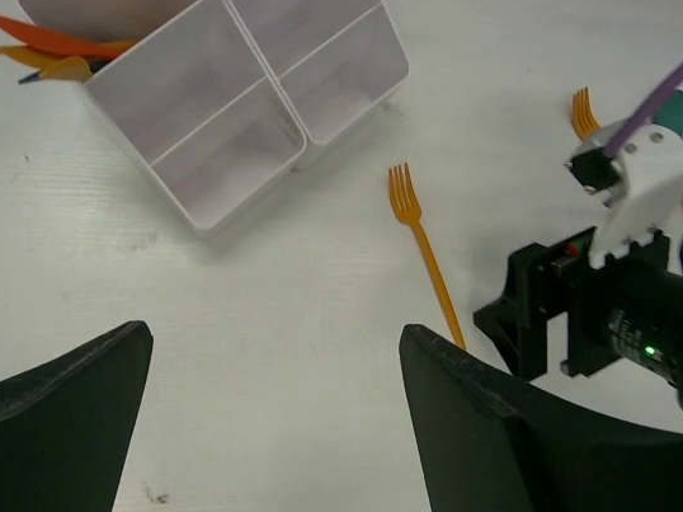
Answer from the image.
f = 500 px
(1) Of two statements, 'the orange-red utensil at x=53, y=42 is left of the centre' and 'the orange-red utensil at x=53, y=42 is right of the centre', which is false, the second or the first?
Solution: the second
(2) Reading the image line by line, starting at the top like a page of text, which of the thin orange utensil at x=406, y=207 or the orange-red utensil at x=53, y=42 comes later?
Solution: the thin orange utensil
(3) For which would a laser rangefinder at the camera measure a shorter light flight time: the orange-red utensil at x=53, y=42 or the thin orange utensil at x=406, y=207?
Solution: the orange-red utensil
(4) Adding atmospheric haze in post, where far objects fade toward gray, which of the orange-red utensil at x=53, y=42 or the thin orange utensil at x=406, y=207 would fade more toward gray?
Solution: the thin orange utensil
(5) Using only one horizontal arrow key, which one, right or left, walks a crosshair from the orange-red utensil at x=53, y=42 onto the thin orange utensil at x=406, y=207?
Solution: right
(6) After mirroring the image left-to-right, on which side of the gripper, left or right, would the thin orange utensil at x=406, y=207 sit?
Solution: left
